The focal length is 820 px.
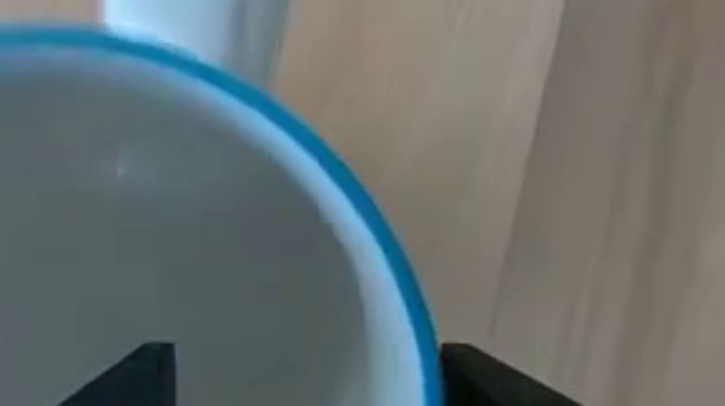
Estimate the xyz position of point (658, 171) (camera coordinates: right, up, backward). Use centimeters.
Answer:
(7.9, 0.8, -23.4)

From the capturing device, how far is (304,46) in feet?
0.600

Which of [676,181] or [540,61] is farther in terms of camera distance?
[676,181]

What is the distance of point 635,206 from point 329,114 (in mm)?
98

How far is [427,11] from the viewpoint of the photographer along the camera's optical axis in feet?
0.602

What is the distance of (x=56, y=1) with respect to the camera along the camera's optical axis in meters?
0.180

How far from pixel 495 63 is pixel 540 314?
0.271 ft

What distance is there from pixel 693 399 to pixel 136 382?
0.195 metres

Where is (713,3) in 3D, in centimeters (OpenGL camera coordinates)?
(9.1, 5.2, -23.1)

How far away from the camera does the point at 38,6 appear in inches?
7.07

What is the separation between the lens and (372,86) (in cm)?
18.4

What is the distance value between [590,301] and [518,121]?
0.241 feet

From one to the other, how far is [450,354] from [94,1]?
0.123 m

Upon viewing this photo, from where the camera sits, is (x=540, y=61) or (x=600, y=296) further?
(x=600, y=296)

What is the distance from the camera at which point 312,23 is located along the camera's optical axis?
0.182 metres

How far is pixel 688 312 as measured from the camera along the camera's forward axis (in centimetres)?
23.7

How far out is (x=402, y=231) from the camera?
187 mm

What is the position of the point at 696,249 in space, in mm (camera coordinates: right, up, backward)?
(90, -13, -236)

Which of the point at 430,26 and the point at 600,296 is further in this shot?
the point at 600,296

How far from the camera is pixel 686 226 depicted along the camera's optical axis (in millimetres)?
235
